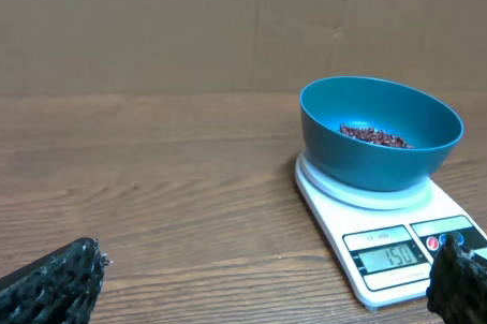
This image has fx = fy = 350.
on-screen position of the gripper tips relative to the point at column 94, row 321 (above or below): above
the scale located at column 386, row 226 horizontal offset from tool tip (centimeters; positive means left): -10.8
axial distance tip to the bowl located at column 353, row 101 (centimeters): 34.6
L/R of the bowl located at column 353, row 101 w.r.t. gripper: right
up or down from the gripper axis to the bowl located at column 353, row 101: down
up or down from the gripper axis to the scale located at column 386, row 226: down
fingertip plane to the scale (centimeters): 18.6
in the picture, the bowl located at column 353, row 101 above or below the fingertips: above
